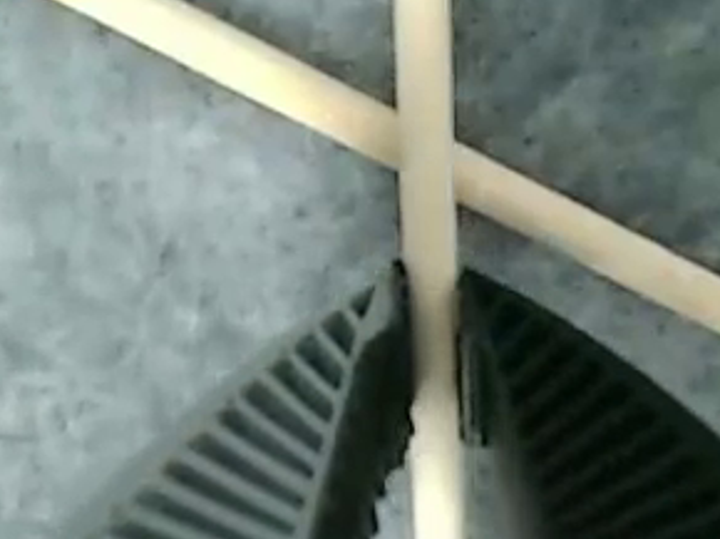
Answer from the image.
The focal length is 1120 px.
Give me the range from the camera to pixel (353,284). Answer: Roughly 131 millimetres from the viewpoint.
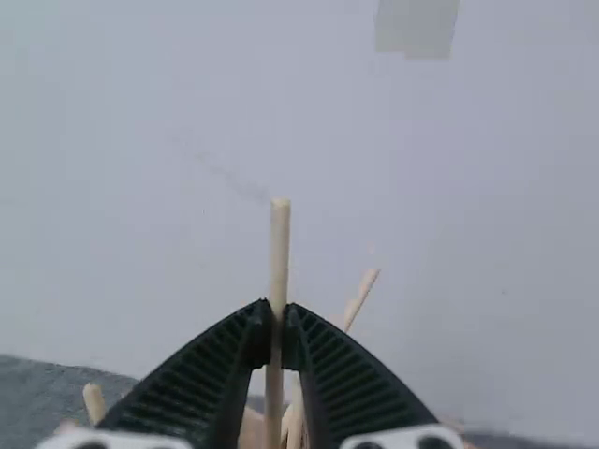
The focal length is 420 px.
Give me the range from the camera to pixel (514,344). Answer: Roughly 371 millimetres from the viewpoint.
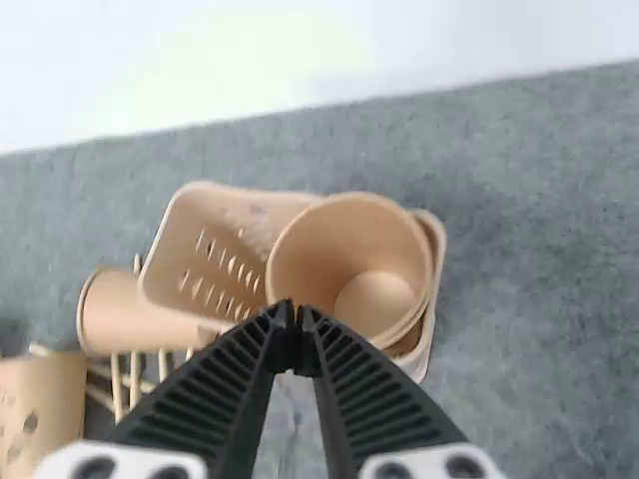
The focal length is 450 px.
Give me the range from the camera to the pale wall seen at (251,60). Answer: Roughly 410 millimetres from the viewpoint.
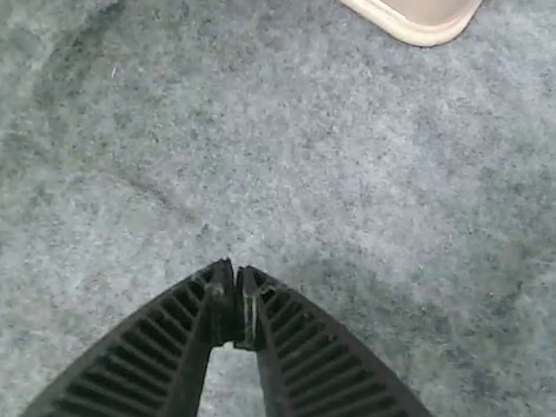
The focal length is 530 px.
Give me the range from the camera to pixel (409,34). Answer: Roughly 182 millimetres from the viewpoint.
